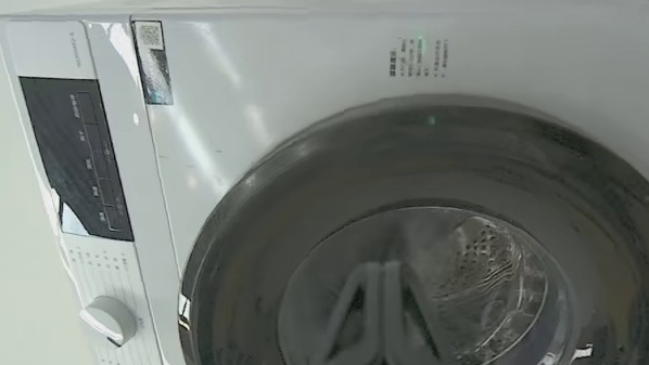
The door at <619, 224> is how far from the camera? 41.8 centimetres
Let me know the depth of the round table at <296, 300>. round table not found
